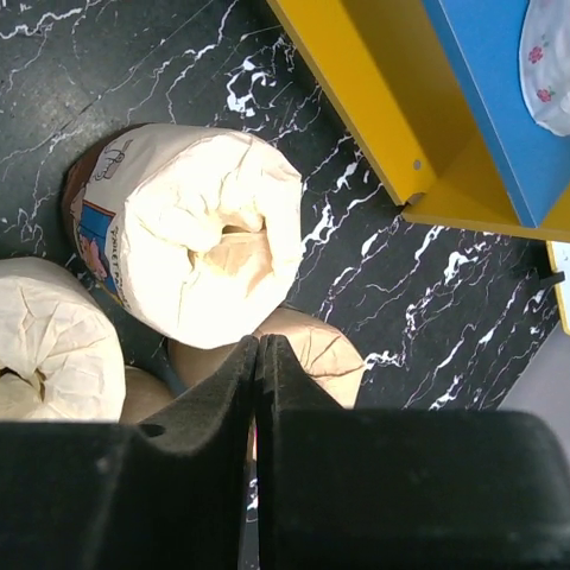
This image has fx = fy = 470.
Compared with the fingertips, the paper towel wrapper at [182, 214] sits off to the side by 4 cm left.
To bring the tool in line with the blue board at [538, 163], nudge it right.
